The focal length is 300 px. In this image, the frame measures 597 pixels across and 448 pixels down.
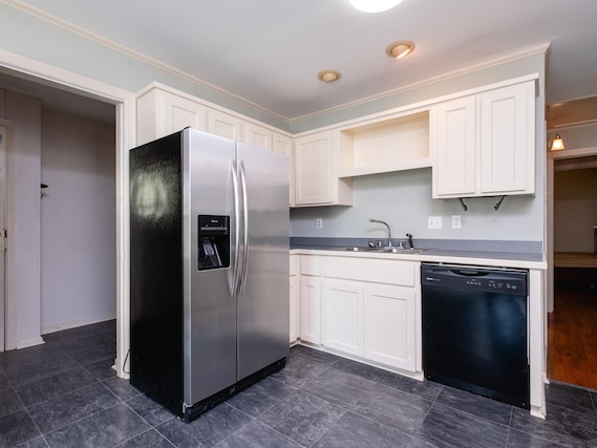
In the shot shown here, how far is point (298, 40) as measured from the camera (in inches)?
88.4

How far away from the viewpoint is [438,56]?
7.84 feet

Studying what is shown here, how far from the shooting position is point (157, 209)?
1999mm

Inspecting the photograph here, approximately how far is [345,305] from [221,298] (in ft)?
3.73

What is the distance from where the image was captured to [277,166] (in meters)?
2.38

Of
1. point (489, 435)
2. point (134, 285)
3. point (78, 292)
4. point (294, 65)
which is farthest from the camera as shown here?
point (78, 292)

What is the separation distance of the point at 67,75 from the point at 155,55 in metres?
0.66

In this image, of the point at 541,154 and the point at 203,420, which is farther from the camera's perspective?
the point at 541,154

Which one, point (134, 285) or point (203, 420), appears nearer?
point (203, 420)

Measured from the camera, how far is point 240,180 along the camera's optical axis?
205 cm

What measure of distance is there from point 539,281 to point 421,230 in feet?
3.65

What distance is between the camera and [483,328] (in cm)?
195

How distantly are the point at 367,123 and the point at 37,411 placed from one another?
326cm

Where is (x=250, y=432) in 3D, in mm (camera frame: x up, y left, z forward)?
(-1168, 267, 1715)

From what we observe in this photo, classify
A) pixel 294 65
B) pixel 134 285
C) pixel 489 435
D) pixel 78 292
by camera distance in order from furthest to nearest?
pixel 78 292
pixel 294 65
pixel 134 285
pixel 489 435

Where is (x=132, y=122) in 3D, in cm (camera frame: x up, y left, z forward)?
(79, 128, 241)

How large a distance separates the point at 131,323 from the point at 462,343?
2.32 m

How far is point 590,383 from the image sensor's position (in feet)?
7.04

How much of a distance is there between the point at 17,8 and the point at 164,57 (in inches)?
34.1

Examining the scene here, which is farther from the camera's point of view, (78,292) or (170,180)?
(78,292)

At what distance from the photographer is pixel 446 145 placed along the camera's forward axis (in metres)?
2.43

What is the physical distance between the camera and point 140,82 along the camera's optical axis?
2.49 metres

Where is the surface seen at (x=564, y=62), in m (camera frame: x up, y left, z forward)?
(1.33, -2.20, 2.44)
